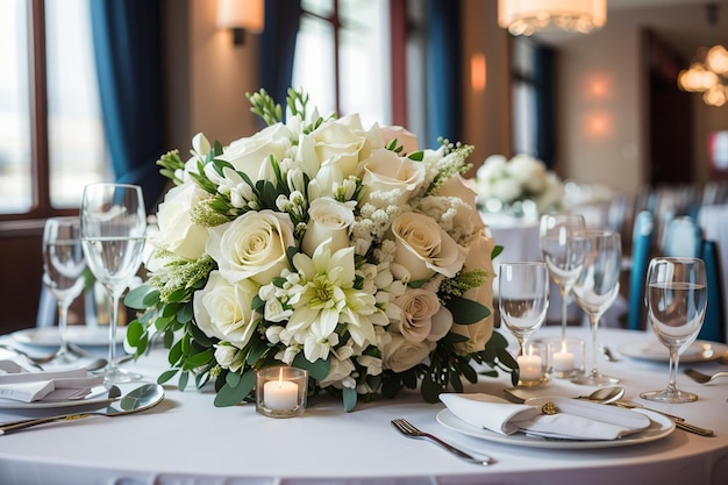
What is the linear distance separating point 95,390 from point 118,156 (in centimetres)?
351

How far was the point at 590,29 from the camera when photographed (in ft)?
21.0

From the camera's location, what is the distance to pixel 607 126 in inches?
569

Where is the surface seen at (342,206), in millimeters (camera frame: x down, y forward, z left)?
(-48, 1156, 29)

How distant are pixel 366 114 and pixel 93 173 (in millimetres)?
3776

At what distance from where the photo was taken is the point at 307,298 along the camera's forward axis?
114 cm

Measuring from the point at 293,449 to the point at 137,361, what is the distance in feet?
2.25

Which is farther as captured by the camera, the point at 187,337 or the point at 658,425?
the point at 187,337

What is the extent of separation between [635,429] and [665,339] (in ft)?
0.82

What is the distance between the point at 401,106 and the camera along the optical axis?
8.37 metres

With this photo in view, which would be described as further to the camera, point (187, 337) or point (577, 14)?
point (577, 14)

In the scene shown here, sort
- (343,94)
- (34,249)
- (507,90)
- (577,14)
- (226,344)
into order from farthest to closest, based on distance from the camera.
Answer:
(507,90)
(343,94)
(577,14)
(34,249)
(226,344)

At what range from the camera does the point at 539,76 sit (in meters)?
14.1

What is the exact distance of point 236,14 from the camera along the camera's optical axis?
5.09m

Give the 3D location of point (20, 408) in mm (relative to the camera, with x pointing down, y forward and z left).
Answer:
(228, 1182, 470)

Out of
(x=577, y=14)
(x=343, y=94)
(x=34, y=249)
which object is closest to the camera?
(x=34, y=249)

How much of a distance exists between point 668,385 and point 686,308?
8.0 inches

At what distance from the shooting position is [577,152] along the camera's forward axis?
14742 mm

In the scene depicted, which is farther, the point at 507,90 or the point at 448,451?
the point at 507,90

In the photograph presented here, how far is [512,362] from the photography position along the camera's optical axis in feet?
4.27

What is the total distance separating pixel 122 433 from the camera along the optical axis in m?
1.07

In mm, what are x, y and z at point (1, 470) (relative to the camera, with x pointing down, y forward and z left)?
(255, 965, 405)

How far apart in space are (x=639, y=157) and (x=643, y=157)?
0.20m
